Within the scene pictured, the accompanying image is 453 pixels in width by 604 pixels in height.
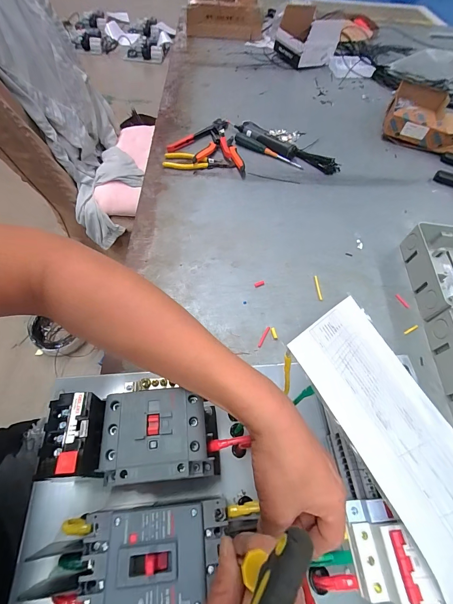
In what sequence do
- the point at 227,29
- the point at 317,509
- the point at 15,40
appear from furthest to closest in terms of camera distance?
the point at 227,29 > the point at 15,40 > the point at 317,509

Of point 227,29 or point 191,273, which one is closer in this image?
point 191,273

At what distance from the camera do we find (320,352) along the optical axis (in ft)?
1.064

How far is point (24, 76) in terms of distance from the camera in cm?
58.0

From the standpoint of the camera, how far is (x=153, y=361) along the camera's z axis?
25.6cm

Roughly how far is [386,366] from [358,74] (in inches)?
41.41

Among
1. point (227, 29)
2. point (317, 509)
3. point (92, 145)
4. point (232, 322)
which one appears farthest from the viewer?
point (227, 29)

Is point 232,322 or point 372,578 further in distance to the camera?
point 232,322

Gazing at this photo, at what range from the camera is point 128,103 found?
1.715 m

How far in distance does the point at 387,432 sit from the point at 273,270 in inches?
11.52

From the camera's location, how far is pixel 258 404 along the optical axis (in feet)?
0.801

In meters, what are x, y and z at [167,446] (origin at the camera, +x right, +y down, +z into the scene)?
(-0.053, 0.127, 0.265)

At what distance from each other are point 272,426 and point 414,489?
0.555 ft

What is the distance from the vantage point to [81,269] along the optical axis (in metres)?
0.244

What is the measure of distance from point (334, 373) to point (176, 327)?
0.588 feet

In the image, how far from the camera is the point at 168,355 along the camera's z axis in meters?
0.247

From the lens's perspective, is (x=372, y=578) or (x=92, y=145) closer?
(x=372, y=578)

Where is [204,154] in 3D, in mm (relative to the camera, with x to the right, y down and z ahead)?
(-52, -345, 648)

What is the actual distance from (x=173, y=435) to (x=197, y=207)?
0.444 metres

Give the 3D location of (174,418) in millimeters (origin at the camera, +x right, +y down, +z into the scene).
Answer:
(-50, 107, 276)

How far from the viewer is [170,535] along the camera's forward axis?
269mm

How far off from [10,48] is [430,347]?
38.52 inches

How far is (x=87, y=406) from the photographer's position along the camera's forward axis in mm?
260
